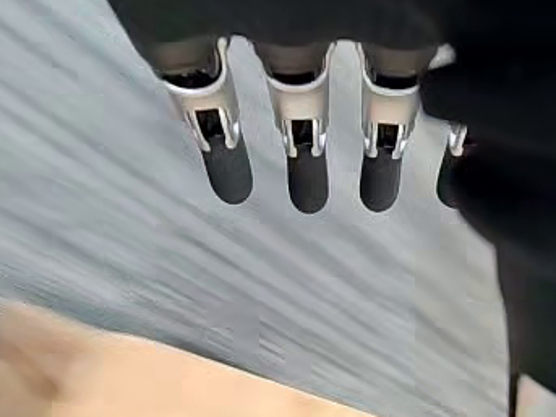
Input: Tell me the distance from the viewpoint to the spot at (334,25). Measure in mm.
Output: Approx. 71 mm.
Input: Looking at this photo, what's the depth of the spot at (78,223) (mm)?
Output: Approx. 642 mm.
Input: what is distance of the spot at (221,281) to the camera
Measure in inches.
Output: Approx. 29.0 in.
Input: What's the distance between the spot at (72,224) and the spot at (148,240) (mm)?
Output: Approx. 86 mm.
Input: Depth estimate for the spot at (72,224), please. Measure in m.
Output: Approx. 0.637 m.
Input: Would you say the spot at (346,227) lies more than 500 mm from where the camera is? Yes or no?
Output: Yes.
